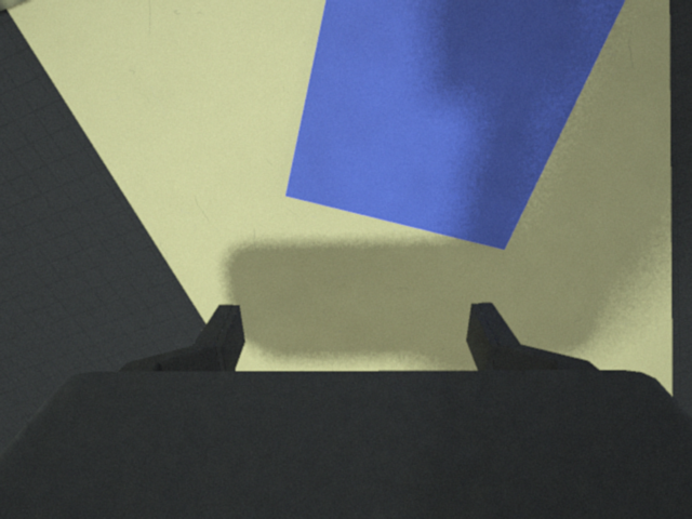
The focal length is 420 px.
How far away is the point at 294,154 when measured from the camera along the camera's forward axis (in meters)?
0.16

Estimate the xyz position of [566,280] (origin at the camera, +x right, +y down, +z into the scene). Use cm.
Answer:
(10.3, 1.0, 19.4)

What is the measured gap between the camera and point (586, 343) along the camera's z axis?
8.31 inches

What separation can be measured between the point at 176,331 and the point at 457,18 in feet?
0.59

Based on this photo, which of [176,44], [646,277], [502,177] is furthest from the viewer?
[646,277]

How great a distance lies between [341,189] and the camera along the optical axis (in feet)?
0.56

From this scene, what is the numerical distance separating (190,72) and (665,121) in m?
0.18

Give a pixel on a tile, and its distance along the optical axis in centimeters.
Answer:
[442, 107], 15.7 centimeters

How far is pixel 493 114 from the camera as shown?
158 millimetres

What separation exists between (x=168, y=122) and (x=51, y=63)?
0.04 m

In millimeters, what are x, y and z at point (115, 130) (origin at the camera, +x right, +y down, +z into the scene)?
(-89, -50, 161)

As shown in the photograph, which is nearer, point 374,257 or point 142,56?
point 142,56

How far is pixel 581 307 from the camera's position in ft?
0.66

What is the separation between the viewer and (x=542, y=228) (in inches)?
7.17

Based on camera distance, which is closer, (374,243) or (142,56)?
(142,56)

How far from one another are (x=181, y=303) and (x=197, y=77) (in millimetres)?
102

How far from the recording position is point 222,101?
0.514 ft

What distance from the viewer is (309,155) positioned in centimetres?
16.4
